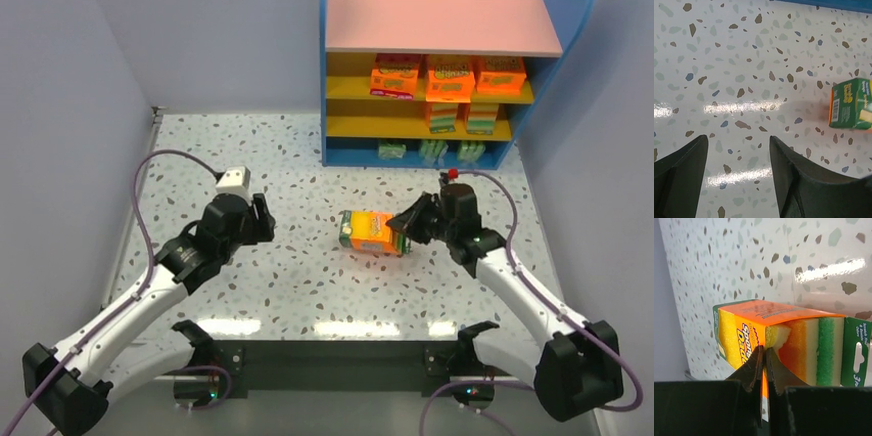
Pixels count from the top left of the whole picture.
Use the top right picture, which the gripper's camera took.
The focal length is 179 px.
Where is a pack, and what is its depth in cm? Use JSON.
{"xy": [859, 105], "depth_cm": 24.2}
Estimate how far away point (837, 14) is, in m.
0.422
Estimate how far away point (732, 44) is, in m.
0.342
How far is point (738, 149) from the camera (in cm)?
31.8
